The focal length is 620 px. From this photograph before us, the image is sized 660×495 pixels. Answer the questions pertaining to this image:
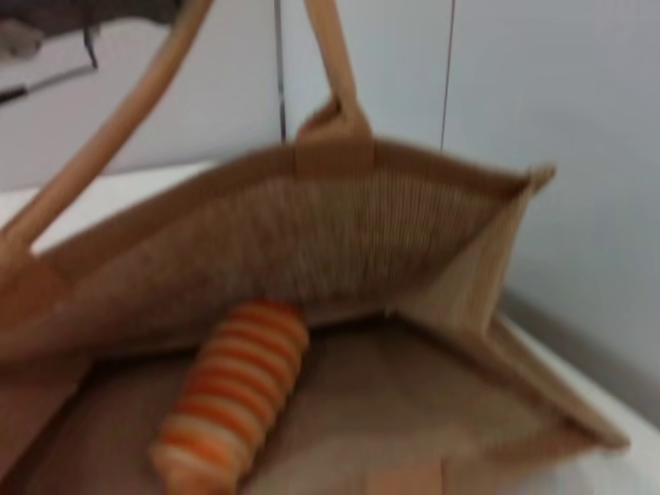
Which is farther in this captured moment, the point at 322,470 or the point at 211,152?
the point at 211,152

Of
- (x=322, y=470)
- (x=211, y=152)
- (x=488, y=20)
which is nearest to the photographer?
(x=322, y=470)

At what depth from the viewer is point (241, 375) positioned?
39.9 cm

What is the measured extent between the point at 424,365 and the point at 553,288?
159 millimetres

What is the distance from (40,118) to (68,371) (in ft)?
1.616

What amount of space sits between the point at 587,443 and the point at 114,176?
2.341 ft

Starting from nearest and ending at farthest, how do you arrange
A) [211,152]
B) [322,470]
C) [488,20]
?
1. [322,470]
2. [488,20]
3. [211,152]

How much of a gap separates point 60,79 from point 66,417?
529 millimetres

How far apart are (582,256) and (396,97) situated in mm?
277

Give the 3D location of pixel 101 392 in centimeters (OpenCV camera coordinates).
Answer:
(-16.5, 10.1, 44.2)

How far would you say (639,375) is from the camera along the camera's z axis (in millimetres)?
485

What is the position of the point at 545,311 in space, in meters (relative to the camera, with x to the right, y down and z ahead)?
(0.185, 0.056, 0.560)

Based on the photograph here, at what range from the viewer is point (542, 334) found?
0.568 m

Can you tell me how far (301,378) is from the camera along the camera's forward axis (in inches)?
17.65

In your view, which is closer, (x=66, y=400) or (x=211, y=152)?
(x=66, y=400)

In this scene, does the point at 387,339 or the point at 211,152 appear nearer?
the point at 387,339

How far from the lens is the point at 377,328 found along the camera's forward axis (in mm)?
501

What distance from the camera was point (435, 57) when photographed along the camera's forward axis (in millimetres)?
609

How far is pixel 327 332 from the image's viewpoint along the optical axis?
501mm

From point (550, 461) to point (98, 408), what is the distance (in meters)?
0.289

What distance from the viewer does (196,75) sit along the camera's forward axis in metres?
0.844

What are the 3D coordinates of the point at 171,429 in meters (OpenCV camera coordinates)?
(-0.098, 0.107, 0.373)

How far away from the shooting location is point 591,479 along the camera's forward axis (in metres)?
0.392
